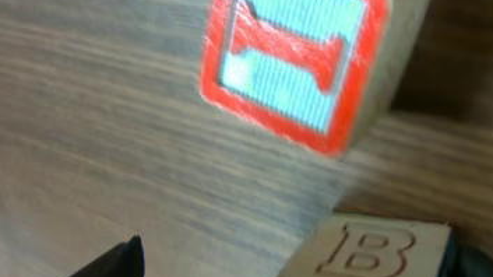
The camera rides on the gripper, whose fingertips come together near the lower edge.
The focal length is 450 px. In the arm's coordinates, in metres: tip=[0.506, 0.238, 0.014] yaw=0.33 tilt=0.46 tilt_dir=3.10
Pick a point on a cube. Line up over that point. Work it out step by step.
Cube: at (316, 17)
Going straight down, the gripper lands at: (296, 265)
Gap right in the image ≈ 0.007 m
Gap up in the image ≈ 0.052 m
Image right, in the arm's axes = (cos(yaw), sin(yaw)) = (cos(0.33), sin(0.33)) = (0.946, 0.324)
Image up, in the arm's axes = (-sin(yaw), cos(yaw)) = (-0.324, 0.946)
Move = gap right × image right + gap up × image up = 0.007 × (0.946, 0.324) + 0.052 × (-0.324, 0.946) = (-0.010, 0.051) m
Goal = tip + move = (0.506, 0.238) + (-0.010, 0.051) = (0.496, 0.289) m
Distance to move = √((-0.010)² + 0.051²) = 0.052 m
Lined up to begin with (within 0.02 m)? 0.052 ≥ 0.02, so no
